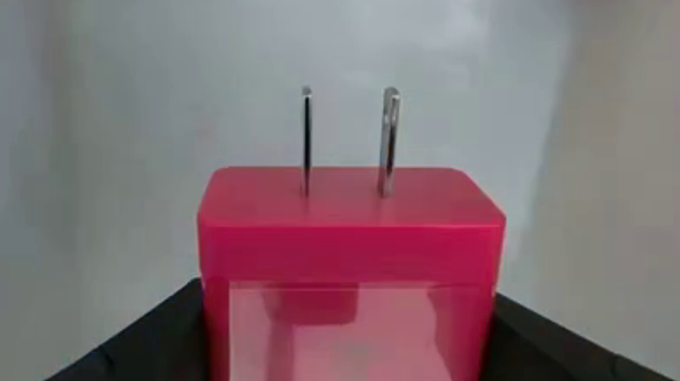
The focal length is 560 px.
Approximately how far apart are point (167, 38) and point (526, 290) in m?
0.116

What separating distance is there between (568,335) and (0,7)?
0.115 meters

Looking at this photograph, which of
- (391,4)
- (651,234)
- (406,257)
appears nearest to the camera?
(406,257)

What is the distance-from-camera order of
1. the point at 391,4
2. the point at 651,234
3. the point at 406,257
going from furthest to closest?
the point at 391,4 → the point at 651,234 → the point at 406,257

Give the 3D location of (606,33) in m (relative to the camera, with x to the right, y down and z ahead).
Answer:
(0.060, -0.036, 0.135)

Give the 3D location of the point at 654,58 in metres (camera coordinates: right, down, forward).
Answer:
(0.063, -0.027, 0.120)

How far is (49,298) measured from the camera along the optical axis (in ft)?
0.438

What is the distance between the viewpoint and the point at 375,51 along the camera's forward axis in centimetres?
14.3

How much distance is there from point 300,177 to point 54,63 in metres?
0.074

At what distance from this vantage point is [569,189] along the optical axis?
5.65 inches

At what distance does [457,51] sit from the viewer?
0.475 ft

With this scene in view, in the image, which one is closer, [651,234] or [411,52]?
[651,234]

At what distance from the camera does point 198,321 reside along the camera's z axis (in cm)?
8.4

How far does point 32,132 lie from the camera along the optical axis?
119mm

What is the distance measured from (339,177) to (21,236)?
73mm

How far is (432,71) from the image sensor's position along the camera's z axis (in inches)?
5.74

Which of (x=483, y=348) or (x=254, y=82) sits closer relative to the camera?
(x=483, y=348)

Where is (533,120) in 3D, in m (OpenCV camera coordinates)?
(0.050, -0.018, 0.152)

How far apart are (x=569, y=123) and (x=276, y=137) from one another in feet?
0.240

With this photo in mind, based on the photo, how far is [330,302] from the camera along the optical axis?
82 mm

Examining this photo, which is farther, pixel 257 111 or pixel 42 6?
pixel 257 111

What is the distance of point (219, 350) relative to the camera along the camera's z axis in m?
0.084

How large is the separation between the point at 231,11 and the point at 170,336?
8.7 centimetres
